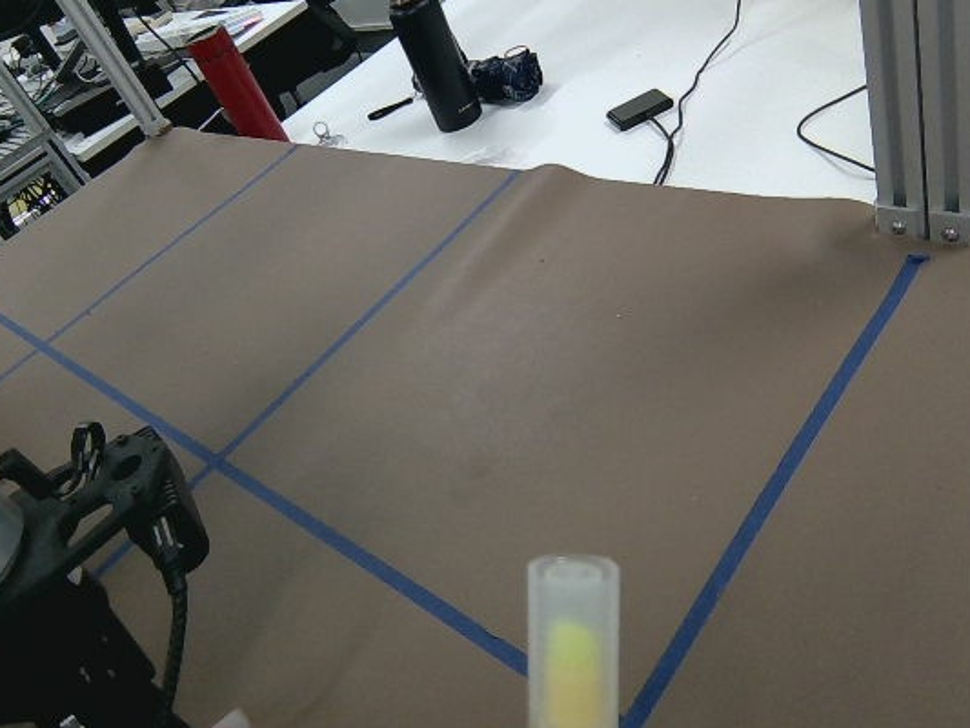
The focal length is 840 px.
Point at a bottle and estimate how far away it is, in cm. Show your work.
Position in the image: (430, 44)
Endpoints: (408, 56), (453, 36)
Apparent size = sqrt((453 - 408)**2 + (56 - 36)**2) = 49 px
Real size ~ 6.7 cm
Distance from the camera = focal length * real size / apparent size = 840 * 6.7 / 49 = 114.9 cm
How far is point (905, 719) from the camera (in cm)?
35.7
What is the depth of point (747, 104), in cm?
97.8
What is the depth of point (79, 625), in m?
0.37
